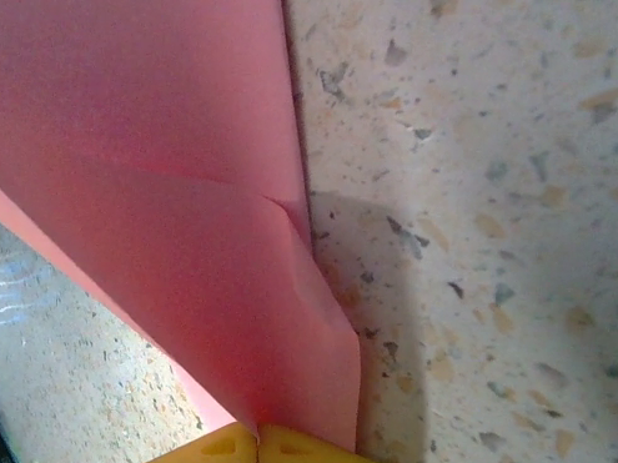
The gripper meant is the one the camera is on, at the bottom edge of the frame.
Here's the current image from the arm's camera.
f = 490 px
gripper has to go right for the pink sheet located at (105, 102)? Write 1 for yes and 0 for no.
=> 0
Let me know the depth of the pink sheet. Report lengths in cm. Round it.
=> 7cm
